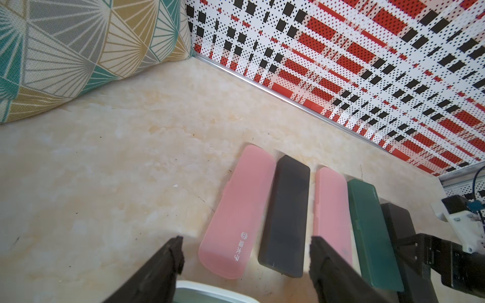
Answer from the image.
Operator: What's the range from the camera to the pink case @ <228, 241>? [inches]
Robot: roughly 9.9 inches
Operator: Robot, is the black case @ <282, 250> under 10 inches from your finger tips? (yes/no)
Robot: yes
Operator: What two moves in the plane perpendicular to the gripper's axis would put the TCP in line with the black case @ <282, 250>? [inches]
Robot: 2.3 inches right; 6.4 inches down
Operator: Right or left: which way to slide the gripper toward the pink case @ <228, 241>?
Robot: left
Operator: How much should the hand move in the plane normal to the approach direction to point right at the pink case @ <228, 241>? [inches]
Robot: 1.0 inches left; 5.5 inches down
